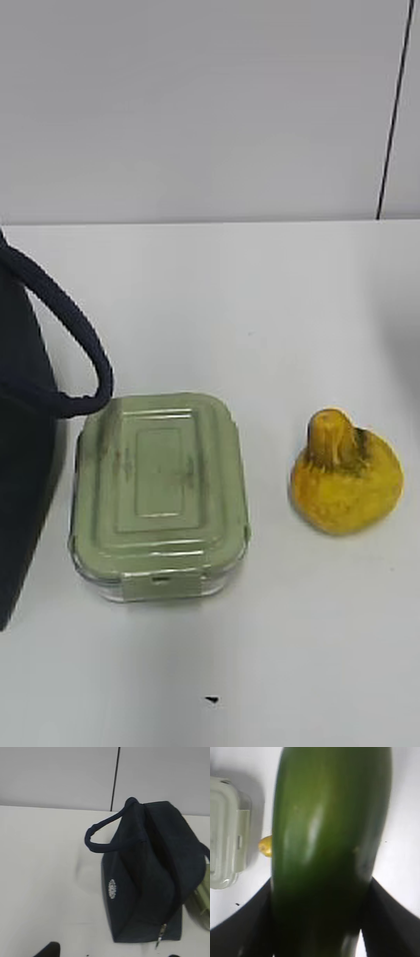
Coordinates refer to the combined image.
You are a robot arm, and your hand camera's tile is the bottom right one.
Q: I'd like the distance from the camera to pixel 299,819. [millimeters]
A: 71mm
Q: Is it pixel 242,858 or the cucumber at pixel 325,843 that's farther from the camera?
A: pixel 242,858
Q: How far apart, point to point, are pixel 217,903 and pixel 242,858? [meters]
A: 0.127m
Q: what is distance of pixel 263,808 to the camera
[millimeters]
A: 313mm
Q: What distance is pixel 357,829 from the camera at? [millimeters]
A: 72mm
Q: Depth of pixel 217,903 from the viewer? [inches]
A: 14.6in
